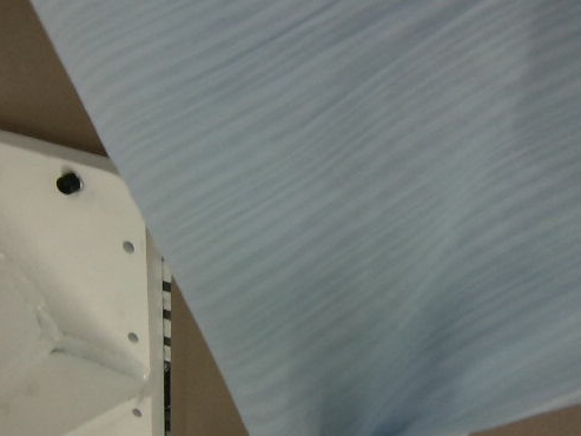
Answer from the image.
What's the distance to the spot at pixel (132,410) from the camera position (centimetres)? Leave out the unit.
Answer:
35.3
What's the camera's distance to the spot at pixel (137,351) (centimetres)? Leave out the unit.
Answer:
33.3
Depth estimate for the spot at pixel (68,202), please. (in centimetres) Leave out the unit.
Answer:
30.0
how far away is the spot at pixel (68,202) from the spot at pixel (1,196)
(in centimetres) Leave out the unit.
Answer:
4.9
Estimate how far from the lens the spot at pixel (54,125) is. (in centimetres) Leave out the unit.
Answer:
28.4
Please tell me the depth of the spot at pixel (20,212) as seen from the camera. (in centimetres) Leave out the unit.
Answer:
31.8
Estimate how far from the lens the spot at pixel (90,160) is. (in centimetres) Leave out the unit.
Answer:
28.3
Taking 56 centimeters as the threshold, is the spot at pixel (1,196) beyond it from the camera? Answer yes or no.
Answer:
No
